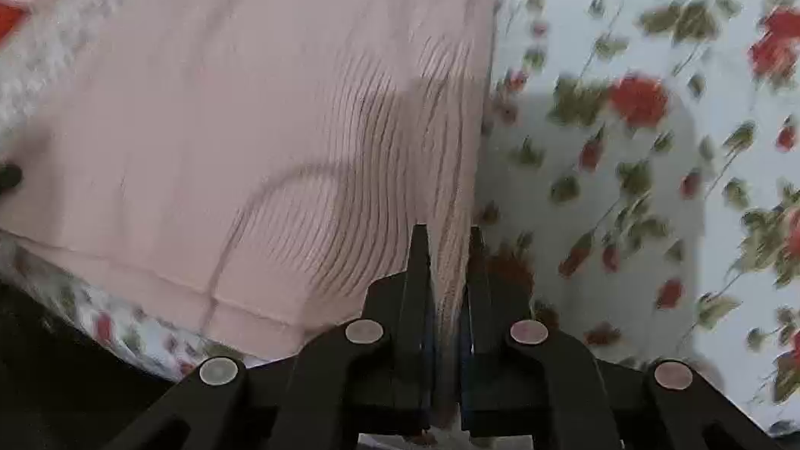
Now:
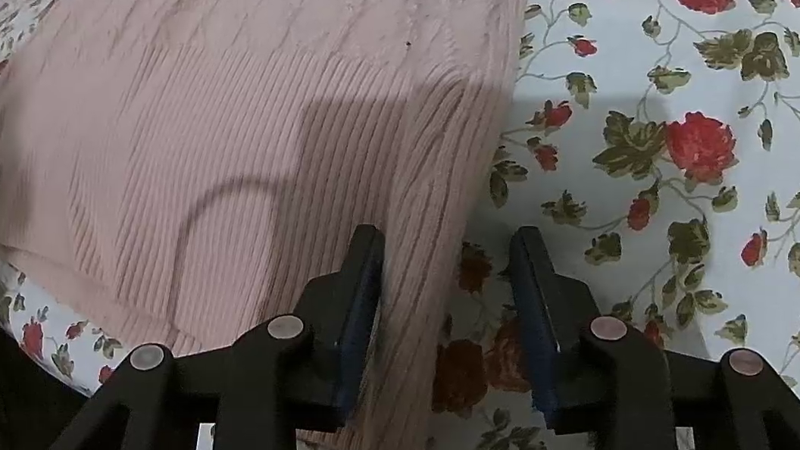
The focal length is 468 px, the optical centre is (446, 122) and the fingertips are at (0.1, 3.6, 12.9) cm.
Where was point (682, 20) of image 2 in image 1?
out of view
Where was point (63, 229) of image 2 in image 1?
[115, 234]
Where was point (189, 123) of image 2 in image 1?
[227, 135]
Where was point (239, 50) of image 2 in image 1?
[264, 63]
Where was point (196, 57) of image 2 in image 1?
[227, 73]
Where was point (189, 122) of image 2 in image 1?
[227, 134]
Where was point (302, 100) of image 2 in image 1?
[321, 102]
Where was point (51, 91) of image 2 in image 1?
[97, 117]
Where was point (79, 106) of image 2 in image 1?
[127, 125]
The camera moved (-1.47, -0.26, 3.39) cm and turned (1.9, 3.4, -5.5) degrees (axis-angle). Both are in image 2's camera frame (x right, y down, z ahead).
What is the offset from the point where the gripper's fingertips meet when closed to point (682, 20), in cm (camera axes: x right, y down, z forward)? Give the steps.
Match in image 1: out of view, so can't triangulate
Depth ≈ 13.5 cm
Right of the camera ≈ 7.7 cm
Down from the camera ≈ -3.3 cm
Offset = (right, down, depth) − fingertips = (7.7, -3.3, 13.5) − (0.1, 3.6, 12.9) = (7.6, -6.9, 0.6) cm
Between the fingers? no
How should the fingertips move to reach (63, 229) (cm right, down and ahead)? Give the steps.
Match in image 1: (115, 234)
Lens distortion: too large to triangulate
Depth ≈ 14.6 cm
Right of the camera ≈ -16.4 cm
Down from the camera ≈ 4.6 cm
Offset = (right, down, depth) − fingertips = (-16.4, 4.6, 14.6) − (0.1, 3.6, 12.9) = (-16.5, 1.0, 1.7) cm
Between the fingers? no
